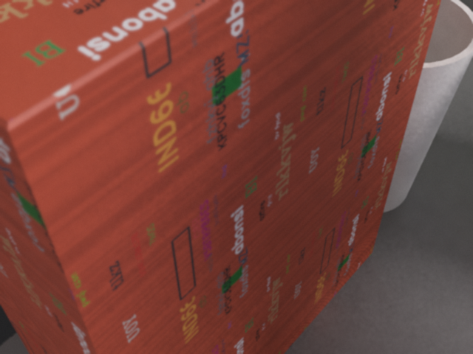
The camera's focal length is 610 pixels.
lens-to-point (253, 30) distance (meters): 0.13
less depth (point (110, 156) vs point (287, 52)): point (110, 156)
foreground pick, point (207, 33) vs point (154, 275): point (207, 33)
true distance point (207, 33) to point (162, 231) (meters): 0.05
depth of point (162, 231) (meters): 0.14
